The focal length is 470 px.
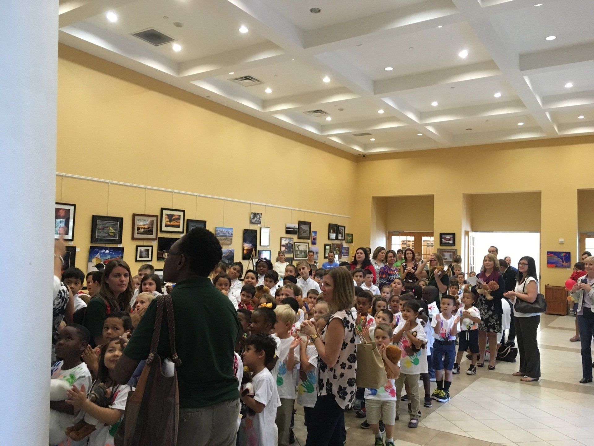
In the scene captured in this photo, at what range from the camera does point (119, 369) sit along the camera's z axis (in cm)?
199

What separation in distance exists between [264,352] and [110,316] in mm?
1173

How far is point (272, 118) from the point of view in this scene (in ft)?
46.7

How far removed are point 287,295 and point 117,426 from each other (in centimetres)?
354

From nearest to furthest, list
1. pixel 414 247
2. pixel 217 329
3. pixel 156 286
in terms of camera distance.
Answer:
pixel 217 329, pixel 156 286, pixel 414 247

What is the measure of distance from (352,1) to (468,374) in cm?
658

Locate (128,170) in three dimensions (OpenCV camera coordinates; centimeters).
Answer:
(-368, -115, 1033)

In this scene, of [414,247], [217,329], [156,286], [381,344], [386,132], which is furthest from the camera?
[414,247]

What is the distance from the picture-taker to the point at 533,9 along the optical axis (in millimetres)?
8461

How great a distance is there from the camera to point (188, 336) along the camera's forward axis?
6.81 ft

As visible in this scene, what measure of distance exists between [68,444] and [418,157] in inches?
676

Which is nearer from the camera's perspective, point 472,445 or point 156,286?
point 472,445

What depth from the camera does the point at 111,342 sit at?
114 inches

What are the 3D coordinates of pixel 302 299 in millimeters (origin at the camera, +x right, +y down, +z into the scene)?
(77, 1078, 6684)

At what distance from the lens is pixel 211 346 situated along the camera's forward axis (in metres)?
2.12

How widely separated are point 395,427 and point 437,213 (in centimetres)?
1378

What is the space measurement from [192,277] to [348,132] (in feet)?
47.9

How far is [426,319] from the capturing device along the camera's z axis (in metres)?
5.49

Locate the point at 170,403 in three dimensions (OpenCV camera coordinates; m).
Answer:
(-0.52, 0.74, 1.95)

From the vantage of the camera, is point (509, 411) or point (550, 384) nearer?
point (509, 411)

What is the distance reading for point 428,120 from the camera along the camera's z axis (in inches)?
593

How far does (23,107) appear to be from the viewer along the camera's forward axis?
5.79 feet

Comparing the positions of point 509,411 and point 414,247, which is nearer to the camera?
point 509,411
